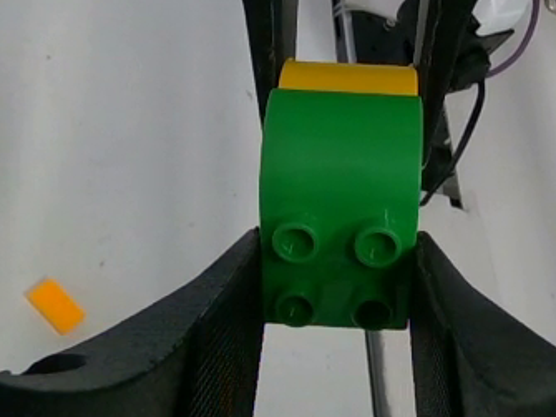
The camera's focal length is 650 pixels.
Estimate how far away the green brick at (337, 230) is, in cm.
13.7
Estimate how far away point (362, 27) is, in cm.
65.7
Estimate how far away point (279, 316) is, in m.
0.14
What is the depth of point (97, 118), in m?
0.47
